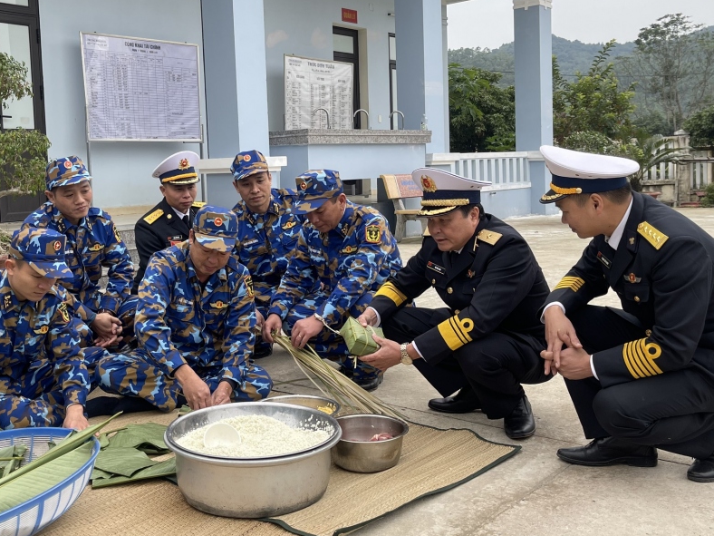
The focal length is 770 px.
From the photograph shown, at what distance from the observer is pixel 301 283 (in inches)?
166

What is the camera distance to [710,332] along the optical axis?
2.65 m

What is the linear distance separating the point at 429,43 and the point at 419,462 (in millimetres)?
7948

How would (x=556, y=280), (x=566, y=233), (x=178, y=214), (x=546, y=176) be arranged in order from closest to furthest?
(x=178, y=214)
(x=556, y=280)
(x=566, y=233)
(x=546, y=176)

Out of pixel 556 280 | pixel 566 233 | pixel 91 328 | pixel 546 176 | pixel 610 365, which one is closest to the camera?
pixel 610 365

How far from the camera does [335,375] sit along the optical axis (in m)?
3.21

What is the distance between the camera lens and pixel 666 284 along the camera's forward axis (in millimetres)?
2548

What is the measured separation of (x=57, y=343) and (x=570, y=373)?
1.93 m

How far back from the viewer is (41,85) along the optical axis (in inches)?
302

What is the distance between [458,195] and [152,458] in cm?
156

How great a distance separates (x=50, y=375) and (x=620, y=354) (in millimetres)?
2166

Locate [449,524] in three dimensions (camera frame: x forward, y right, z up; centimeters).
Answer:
(242, 28, -77)

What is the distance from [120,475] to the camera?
2671 millimetres

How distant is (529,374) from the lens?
3.20 metres

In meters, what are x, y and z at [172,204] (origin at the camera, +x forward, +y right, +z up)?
(4.61, -1.13, 0.39)

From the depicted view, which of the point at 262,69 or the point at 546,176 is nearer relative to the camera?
the point at 262,69

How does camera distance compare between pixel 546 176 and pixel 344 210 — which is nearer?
pixel 344 210

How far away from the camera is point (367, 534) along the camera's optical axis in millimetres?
2345

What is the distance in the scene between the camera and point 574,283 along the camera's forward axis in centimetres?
305

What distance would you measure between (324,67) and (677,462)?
29.5 feet

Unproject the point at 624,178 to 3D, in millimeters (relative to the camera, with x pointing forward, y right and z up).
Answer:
(2656, 894, 304)

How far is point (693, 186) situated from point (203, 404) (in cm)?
1656

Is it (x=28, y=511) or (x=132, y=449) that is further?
(x=132, y=449)
